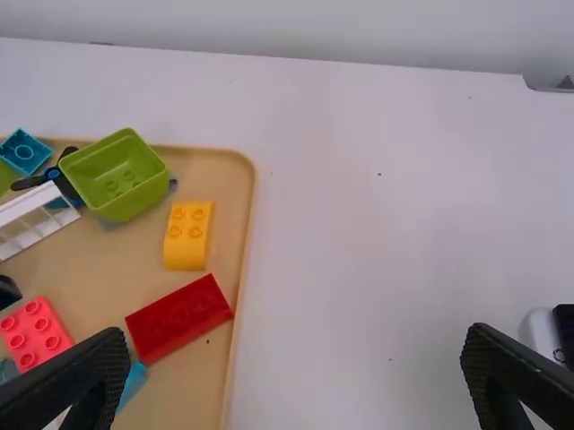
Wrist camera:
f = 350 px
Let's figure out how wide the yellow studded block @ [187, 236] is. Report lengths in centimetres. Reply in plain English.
About 3.4 centimeters across.
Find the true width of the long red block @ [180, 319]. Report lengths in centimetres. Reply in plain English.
It's about 3.6 centimeters across.
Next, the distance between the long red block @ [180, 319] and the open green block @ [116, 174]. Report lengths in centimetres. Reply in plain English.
They're about 14.6 centimeters apart.
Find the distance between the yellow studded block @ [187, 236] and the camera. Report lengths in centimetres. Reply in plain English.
27.3 centimeters.
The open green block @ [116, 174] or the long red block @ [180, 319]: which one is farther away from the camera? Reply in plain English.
The open green block sits farther back.
